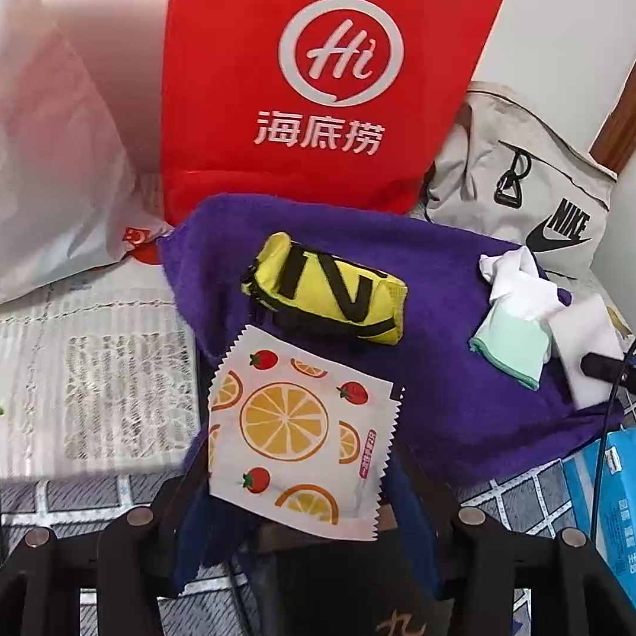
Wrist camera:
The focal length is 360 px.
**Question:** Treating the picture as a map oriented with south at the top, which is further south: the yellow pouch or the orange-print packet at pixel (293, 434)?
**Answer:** the yellow pouch

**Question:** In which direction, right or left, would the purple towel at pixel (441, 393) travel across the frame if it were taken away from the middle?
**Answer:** right

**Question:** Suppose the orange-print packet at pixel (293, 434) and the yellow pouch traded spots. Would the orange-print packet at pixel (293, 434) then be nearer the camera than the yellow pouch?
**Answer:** no

